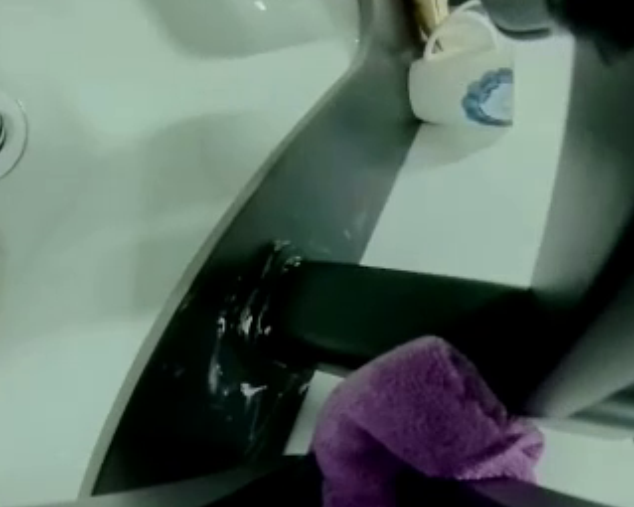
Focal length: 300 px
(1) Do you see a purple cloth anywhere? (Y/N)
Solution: Y.
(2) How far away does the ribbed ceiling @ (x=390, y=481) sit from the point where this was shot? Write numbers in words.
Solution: No ribbed ceiling in view.
